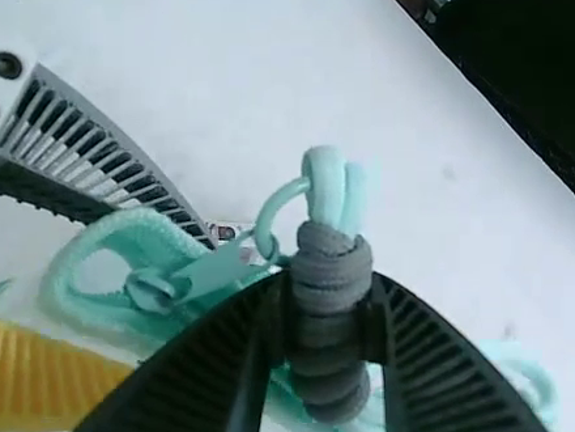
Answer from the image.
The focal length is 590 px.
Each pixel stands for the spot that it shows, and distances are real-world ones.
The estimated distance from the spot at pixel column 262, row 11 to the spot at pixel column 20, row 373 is 371mm.
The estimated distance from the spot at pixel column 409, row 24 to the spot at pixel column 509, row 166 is 149mm.
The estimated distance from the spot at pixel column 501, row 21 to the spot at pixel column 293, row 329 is 615mm.
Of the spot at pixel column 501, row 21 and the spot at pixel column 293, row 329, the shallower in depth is the spot at pixel column 293, row 329.
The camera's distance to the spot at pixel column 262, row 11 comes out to 445mm.
